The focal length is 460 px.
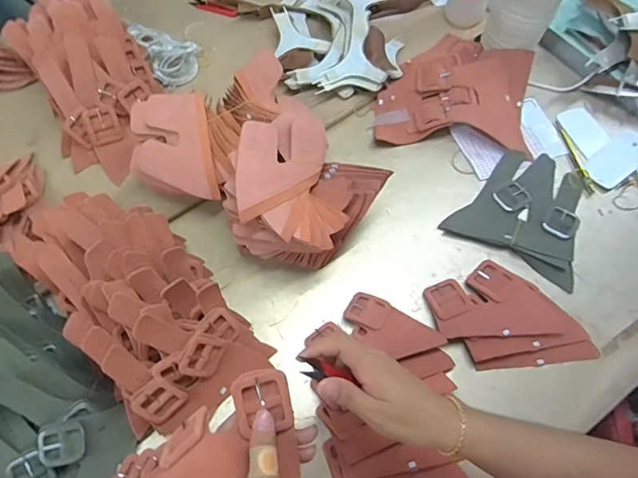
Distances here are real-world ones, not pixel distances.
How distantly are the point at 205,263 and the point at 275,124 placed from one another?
0.708 feet

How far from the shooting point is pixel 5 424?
1.538 ft

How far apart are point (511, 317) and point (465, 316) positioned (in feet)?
0.185

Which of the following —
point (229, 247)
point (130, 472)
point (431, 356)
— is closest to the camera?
point (130, 472)

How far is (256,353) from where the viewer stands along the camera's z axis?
0.555 meters

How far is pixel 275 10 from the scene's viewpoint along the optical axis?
2.567 ft

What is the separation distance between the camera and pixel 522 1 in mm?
669

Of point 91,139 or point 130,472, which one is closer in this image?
point 130,472

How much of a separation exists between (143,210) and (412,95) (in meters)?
0.453

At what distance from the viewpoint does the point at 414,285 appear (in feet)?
2.047

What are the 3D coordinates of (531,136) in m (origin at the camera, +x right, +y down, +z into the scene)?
(0.320, -0.156, 0.720)

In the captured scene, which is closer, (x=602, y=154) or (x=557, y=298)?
(x=557, y=298)

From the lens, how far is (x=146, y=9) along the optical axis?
2.740 feet

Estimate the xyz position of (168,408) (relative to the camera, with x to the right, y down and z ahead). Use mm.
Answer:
(-169, 190, 503)

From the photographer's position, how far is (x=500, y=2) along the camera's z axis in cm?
69.1

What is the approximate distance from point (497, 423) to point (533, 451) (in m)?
0.032

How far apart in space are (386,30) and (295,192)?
43.3cm

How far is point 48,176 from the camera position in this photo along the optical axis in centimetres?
66.3

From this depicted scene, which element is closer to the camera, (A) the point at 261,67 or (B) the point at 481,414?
(B) the point at 481,414

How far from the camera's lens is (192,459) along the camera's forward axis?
0.367 meters

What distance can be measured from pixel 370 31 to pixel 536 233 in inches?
15.83

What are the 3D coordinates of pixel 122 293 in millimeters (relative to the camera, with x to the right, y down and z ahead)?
(-208, 57, 471)

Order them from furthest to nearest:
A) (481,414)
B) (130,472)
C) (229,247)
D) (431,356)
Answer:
(229,247)
(431,356)
(130,472)
(481,414)
